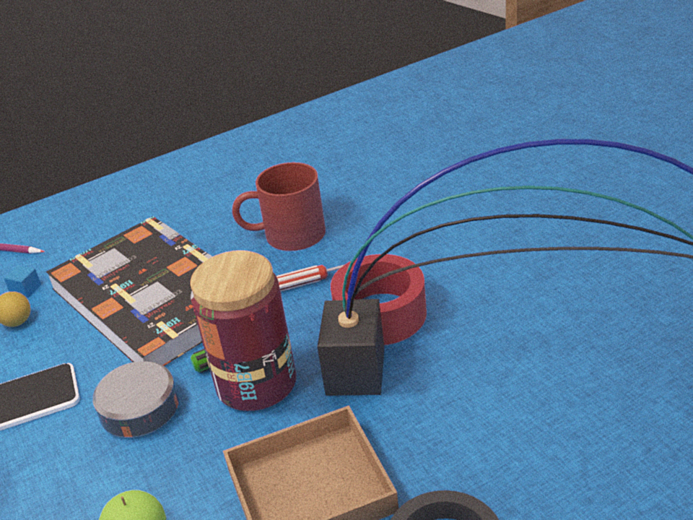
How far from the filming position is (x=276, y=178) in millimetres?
1191

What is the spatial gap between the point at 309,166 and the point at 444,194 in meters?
0.197

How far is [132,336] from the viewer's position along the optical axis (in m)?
1.024

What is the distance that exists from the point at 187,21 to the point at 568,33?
2.498m

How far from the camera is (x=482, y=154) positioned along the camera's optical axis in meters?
0.842

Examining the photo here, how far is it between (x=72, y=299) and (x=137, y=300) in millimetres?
95

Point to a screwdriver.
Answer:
(304,276)

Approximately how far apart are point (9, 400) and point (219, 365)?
0.844ft

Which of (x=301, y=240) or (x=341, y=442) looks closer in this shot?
(x=341, y=442)

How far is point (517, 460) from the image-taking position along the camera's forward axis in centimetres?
86.1

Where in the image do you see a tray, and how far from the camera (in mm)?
(312, 473), 871 mm

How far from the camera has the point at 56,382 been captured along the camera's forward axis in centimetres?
100.7

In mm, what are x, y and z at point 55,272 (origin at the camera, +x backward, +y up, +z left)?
(-1141, -16, 366)

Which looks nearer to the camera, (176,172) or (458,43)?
(176,172)

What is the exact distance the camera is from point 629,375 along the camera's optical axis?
0.934m

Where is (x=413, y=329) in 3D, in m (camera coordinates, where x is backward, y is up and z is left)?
(-1.015, -0.078, -0.075)

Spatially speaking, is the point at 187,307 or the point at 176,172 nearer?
the point at 187,307

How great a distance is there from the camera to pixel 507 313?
103.1 cm

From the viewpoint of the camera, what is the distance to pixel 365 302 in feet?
3.139
